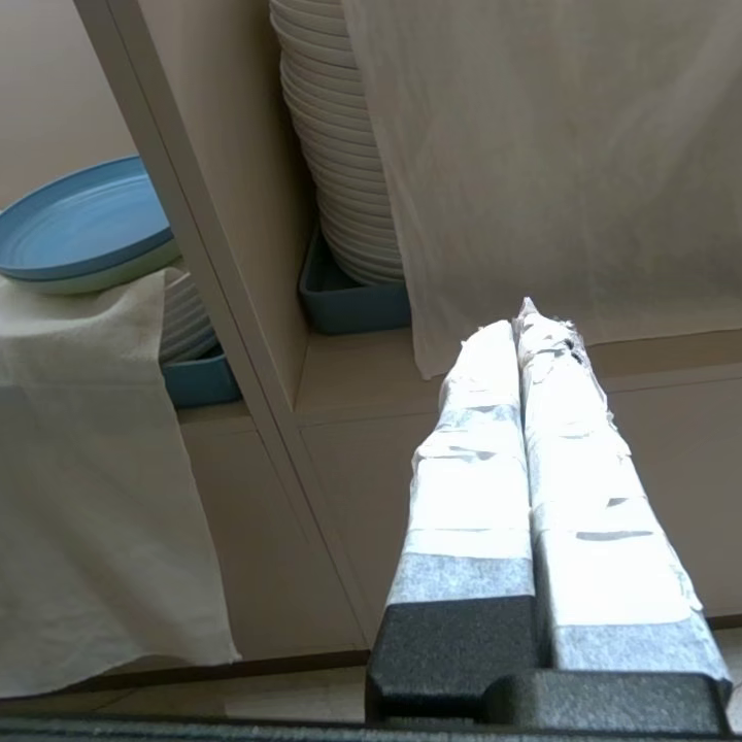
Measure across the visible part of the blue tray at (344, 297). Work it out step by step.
True size ≈ 8.4 cm
Edge pixels: (302, 269), (391, 328)
Size in the image = √((391 − 302)² + (328 − 269)²) = 107 px
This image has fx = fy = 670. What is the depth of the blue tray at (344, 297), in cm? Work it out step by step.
Distance = focal length × true size ÷ size in the image = 670 × 8.4 ÷ 107 = 52.6 cm
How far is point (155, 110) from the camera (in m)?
0.343
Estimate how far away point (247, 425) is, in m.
0.479
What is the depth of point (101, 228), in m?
0.548
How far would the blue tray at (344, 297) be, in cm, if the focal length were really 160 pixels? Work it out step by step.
Distance = focal length × true size ÷ size in the image = 160 × 8.4 ÷ 107 = 12.6 cm
